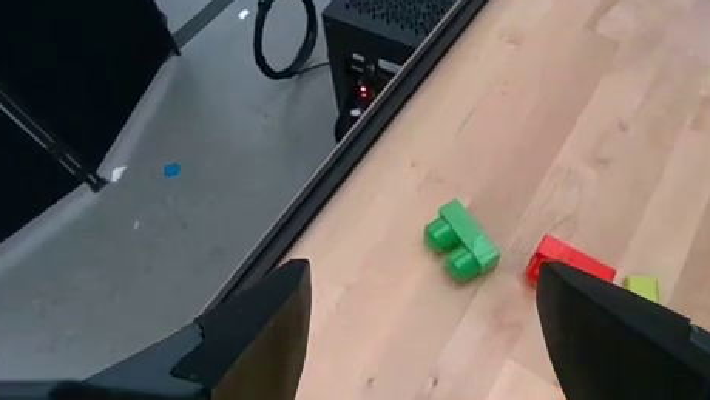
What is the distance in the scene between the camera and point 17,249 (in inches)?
55.26

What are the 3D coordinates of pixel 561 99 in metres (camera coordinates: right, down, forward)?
(0.215, -0.105, 0.510)

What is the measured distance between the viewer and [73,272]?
1363mm

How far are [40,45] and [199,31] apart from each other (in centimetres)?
61.0

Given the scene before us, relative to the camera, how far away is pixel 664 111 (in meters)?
0.49

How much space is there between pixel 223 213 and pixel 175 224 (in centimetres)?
13.3

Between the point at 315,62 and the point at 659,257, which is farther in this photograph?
the point at 315,62

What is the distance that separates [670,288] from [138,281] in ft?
4.12

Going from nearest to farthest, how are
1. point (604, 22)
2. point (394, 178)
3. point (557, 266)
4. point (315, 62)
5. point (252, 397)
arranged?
point (252, 397) → point (557, 266) → point (394, 178) → point (604, 22) → point (315, 62)

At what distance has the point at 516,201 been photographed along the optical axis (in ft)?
1.51

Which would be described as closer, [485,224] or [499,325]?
[499,325]

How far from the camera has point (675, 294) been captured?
0.41m

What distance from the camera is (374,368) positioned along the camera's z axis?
15.82 inches

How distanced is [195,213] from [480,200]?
110.6 cm

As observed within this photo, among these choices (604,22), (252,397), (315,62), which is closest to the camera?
(252,397)

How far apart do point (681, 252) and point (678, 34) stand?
27.0cm

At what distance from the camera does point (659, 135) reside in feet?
1.58

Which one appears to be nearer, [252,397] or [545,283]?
[252,397]

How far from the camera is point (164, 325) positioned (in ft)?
4.21

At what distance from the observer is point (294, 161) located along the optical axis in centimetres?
146.8

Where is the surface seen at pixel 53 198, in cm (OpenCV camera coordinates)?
(-83.3, -0.4, 142.3)

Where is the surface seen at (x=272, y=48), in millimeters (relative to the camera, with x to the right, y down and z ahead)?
(-264, -488, 1633)

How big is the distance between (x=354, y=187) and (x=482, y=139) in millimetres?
138
